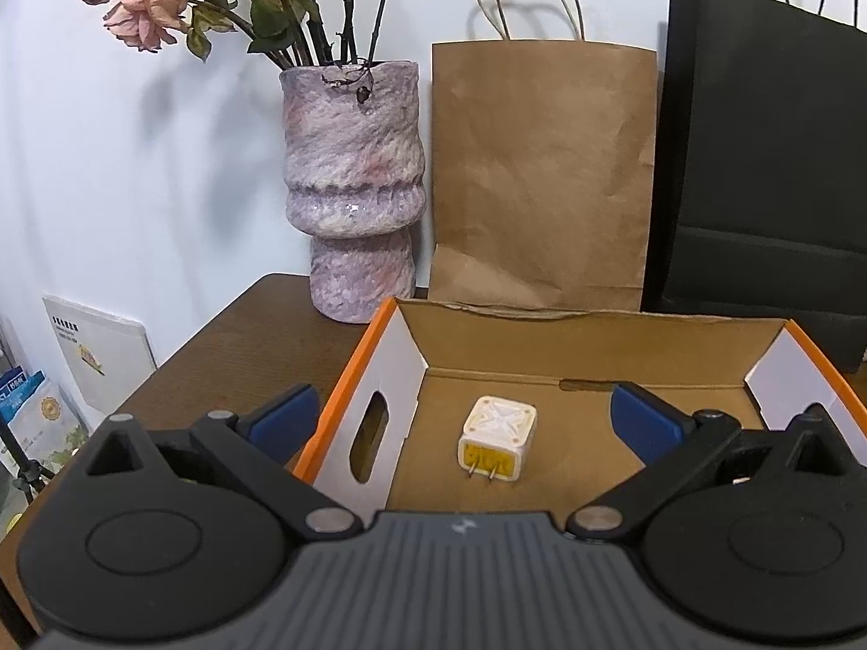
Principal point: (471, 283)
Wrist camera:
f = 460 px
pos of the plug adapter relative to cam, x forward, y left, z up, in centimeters 26.7, -2.0, -10.0
